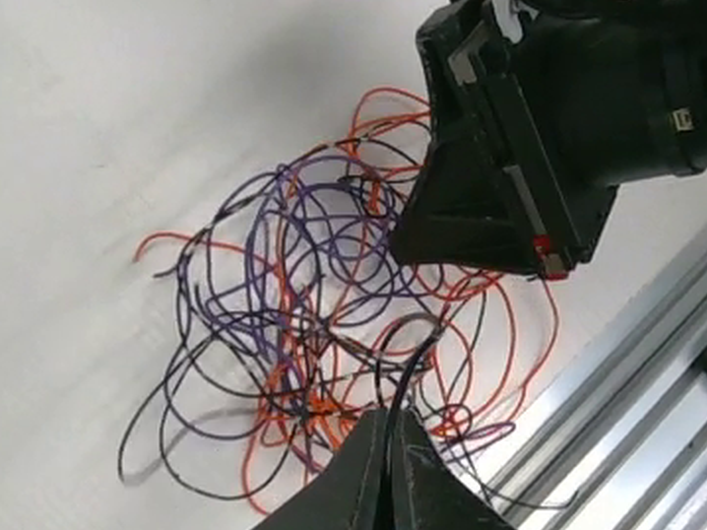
- What distance separates the point at [514, 383] from the point at [125, 127]? Use mm. No need to be exact.
= 226
- How much is the distance from the point at [572, 462] to the point at [312, 166]? Use mm. No need to be exact.
= 201
- So how far away from us is the point at [125, 127] in this picture? Use mm. No need to be exact.
= 370
- From where this photo was taken, how far away is the point at [572, 462]? Use mm. No need to be exact.
= 390
- Does the point at [306, 50] lie beyond 800 mm of the camera?
= no
- What's the range from the camera to the point at [296, 290]? Use mm. No need to be exact.
= 371
- What depth does the camera see the point at [312, 166] at? Use mm. No need to be exact.
= 383
